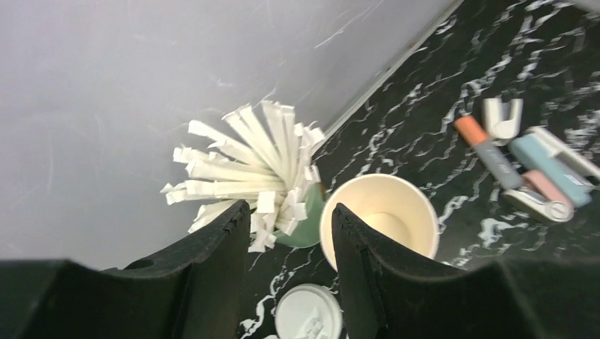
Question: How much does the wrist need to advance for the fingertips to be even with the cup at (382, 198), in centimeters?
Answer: 8.5 cm

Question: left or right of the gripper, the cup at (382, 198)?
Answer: right

